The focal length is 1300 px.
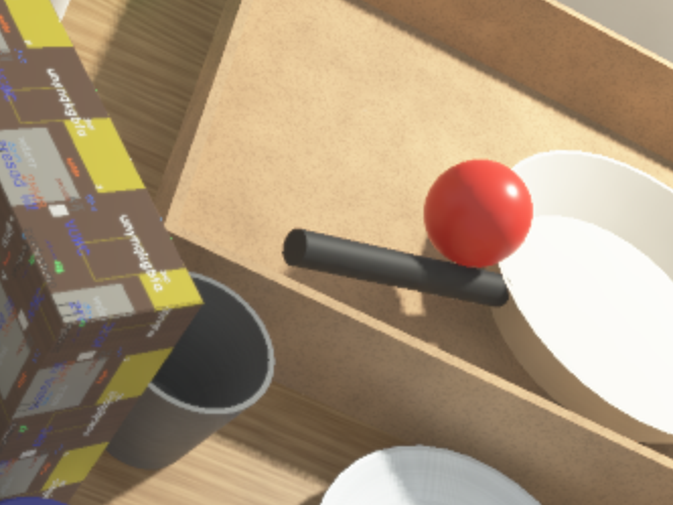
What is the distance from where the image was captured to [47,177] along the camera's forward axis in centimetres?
48.7

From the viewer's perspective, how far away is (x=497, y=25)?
1043 mm

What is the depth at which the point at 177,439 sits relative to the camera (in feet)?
2.124

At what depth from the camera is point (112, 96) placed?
84.7cm

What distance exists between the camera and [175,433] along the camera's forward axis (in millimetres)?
640

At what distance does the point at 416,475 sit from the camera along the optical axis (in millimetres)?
748
